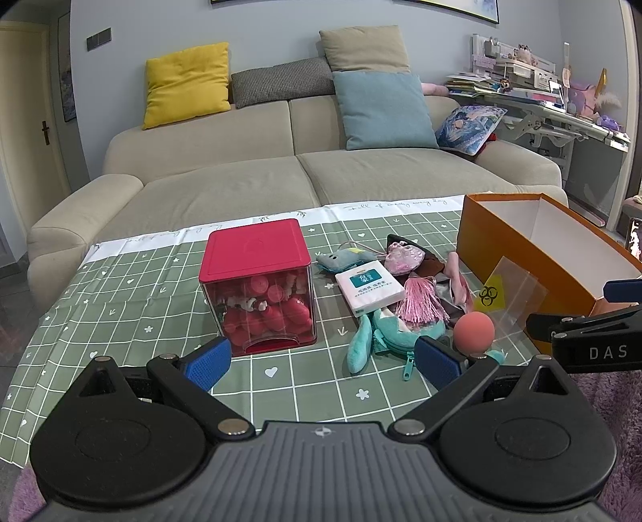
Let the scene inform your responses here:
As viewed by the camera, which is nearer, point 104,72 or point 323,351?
point 323,351

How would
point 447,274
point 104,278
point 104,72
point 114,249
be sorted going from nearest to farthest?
point 447,274 → point 104,278 → point 114,249 → point 104,72

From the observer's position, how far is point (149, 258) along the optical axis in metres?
0.565

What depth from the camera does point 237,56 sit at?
123.1 centimetres

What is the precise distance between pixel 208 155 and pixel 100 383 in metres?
1.383

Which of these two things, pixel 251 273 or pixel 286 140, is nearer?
pixel 251 273

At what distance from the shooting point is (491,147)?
1.110m

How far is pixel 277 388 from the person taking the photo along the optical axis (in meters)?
0.297

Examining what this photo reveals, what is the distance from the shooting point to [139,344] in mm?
342

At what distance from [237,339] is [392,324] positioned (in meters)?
0.177

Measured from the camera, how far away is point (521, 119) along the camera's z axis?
1.287m

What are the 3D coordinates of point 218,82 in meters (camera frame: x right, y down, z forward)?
(-0.499, -0.900, 1.195)

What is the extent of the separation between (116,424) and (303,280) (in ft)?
0.862

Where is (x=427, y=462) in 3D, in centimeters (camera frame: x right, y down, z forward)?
(2.0, 3.7, 4.6)

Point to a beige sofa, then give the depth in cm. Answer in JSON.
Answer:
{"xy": [281, 177], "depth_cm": 96.3}

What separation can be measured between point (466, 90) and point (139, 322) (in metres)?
1.769

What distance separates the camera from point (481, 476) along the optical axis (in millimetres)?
38

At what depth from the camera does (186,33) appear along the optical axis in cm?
109.1
